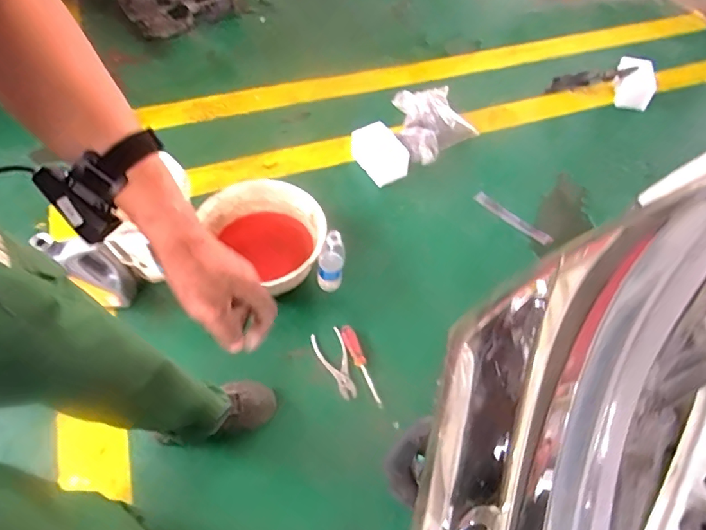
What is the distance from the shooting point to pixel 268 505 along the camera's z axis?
1.042 meters

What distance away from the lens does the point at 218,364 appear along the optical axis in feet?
4.125

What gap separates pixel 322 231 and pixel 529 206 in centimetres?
68.1

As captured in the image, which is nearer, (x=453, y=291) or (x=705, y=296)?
(x=705, y=296)

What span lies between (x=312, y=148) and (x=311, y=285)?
507 mm

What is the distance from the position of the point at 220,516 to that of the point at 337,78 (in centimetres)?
149.1

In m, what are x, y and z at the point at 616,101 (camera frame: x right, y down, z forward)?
(0.922, -0.570, 1.682)

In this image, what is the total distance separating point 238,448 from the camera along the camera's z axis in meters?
1.116

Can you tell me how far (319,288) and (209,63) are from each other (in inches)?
42.09

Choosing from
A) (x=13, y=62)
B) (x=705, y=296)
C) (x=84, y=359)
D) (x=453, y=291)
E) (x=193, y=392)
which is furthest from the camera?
(x=453, y=291)

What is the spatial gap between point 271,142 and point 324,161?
0.188 metres

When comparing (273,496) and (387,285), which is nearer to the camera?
(273,496)

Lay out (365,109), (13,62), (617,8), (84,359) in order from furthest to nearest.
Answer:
(617,8), (365,109), (84,359), (13,62)

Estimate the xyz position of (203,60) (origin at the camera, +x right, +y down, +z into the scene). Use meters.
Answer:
(-0.549, -0.758, 1.859)

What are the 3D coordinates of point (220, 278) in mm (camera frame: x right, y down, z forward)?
(-114, 11, 430)

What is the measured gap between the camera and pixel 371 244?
4.786 feet

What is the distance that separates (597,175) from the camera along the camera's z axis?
5.114ft

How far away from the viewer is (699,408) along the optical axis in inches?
14.89

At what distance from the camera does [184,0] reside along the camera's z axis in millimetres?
1844

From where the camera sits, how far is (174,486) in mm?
1052

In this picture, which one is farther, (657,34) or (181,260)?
(657,34)

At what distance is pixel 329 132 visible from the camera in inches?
64.12

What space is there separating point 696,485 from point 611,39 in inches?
81.35
